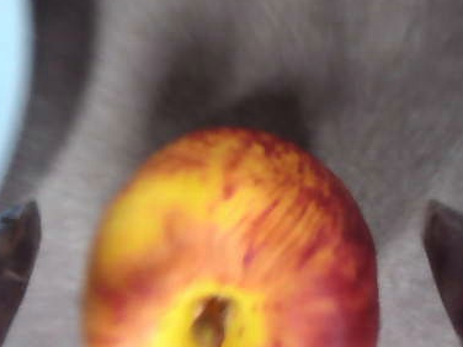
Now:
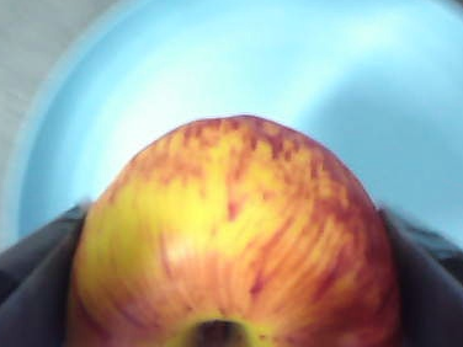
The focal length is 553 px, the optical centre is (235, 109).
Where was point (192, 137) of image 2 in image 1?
moved
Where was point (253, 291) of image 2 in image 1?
moved
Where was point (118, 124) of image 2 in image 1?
out of view
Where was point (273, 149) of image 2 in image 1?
moved
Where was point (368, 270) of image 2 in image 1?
on the gripper
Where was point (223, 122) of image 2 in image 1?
moved
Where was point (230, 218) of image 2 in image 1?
moved
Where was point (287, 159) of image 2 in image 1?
moved
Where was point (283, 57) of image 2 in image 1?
out of view
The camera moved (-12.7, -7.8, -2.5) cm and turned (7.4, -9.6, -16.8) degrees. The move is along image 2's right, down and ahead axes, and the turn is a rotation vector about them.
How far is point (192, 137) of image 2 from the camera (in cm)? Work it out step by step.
In image 1: it moved, so can't triangulate
Depth ≈ 10.1 cm
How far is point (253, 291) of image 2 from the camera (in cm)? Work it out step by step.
In image 1: it moved, so can't triangulate
Depth ≈ 8.8 cm
